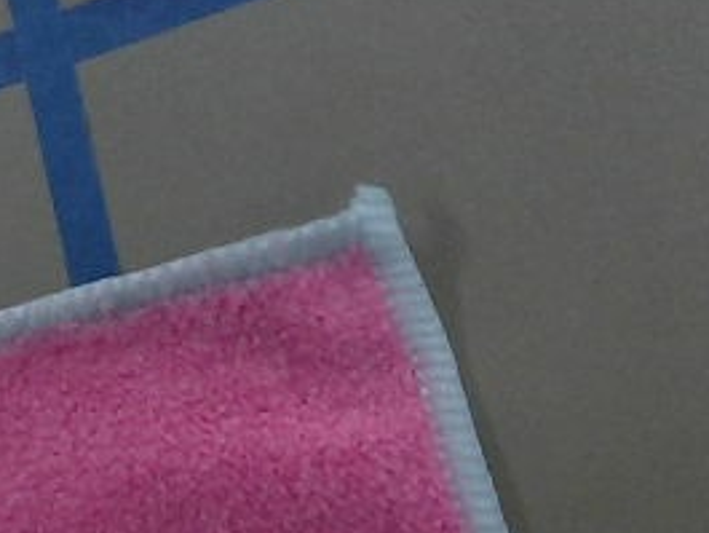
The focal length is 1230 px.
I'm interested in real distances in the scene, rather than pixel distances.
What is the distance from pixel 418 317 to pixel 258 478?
0.122 ft

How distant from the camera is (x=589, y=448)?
0.637ft

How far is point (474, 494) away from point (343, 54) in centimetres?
7.3

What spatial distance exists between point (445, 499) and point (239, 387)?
1.51 inches

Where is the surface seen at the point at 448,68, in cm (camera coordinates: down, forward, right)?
(-3.2, 19.9, 1.5)

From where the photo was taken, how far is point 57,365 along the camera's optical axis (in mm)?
214

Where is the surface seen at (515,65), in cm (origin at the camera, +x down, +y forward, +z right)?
(-3.1, 19.7, 2.5)

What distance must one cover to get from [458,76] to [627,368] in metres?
0.052

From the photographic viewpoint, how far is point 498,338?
19.8 centimetres

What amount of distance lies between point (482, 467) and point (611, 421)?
0.068 feet

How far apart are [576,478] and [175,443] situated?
2.55 inches

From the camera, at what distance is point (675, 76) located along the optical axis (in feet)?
0.628

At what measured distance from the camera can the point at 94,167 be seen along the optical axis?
214 millimetres

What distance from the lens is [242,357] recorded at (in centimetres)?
20.7

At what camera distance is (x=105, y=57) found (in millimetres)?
214

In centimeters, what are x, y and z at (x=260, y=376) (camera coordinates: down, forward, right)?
(1.8, 20.7, -1.6)

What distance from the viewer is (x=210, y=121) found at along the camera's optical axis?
209 mm

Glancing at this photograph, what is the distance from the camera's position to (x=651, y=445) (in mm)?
192
